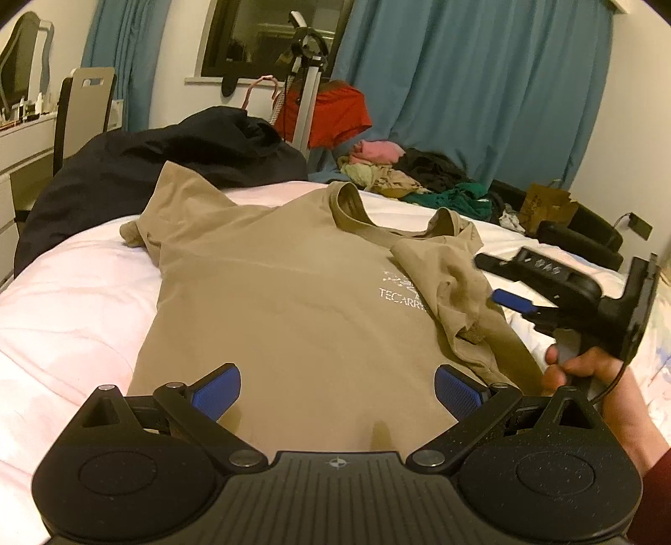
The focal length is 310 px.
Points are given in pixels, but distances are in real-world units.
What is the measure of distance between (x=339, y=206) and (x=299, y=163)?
0.663ft

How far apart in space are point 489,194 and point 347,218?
1124mm

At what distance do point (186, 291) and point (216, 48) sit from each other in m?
1.759

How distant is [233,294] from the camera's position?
262mm

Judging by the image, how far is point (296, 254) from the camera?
1.133 ft

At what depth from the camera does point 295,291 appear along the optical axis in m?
0.296

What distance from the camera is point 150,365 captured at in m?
0.190

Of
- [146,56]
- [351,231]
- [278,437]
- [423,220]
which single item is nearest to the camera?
[278,437]

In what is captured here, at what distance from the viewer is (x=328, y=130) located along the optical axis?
3.669 feet

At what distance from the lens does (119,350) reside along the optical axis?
20.3 centimetres

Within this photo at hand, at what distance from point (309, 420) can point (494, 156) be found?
5.777 ft

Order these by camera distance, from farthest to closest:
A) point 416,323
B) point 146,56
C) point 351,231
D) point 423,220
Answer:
1. point 146,56
2. point 423,220
3. point 351,231
4. point 416,323

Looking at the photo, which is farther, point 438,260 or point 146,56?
point 146,56

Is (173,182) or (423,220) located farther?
(423,220)

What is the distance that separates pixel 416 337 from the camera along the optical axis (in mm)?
296

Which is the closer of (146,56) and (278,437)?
(278,437)

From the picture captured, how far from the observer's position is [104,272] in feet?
0.851

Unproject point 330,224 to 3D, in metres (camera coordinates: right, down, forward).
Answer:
(-0.010, -0.095, 0.430)

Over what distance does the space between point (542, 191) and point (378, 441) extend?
171.6 cm

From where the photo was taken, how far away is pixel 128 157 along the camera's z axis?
347mm

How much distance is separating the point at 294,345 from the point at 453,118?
62.85 inches

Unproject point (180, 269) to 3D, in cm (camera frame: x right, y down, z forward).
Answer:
(-14.9, -2.1, 26.8)

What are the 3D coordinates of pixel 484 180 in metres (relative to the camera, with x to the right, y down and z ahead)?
(0.826, -0.631, 1.543)
